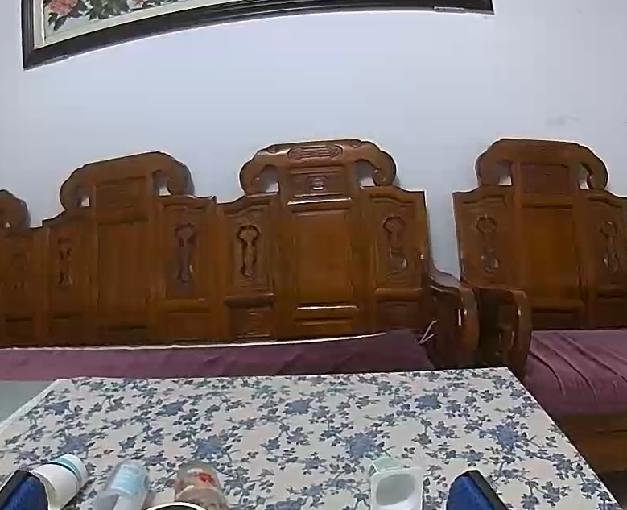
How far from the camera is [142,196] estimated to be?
1.71 metres

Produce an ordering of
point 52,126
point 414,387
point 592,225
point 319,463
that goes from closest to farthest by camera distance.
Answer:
point 319,463, point 414,387, point 592,225, point 52,126

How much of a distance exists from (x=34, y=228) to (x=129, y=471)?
1541 millimetres

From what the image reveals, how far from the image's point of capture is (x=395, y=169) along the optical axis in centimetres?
169.1

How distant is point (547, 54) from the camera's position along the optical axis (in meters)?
1.61

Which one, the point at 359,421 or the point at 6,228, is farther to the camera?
the point at 6,228

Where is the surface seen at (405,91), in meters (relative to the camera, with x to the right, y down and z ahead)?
(0.330, -0.580, 1.667)

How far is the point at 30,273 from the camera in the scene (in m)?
1.72

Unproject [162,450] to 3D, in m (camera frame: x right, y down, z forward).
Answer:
(-0.228, 0.297, 0.690)

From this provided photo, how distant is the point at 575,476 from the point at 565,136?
4.657 feet

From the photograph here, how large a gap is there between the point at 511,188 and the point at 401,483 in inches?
53.08

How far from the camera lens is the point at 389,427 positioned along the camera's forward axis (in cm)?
74.5

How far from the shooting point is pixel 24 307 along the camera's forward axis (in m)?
1.71

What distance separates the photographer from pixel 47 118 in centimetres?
174.0

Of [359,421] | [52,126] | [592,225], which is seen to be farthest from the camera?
[52,126]

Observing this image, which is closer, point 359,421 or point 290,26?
point 359,421

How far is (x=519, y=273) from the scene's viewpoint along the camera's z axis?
1601 mm

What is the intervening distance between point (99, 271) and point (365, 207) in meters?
0.98

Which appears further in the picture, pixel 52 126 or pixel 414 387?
pixel 52 126

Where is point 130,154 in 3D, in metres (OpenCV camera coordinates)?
(-0.663, -0.392, 1.736)

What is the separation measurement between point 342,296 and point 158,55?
111.1 cm

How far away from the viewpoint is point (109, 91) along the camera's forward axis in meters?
1.72

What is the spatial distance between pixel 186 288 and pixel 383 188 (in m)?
0.76
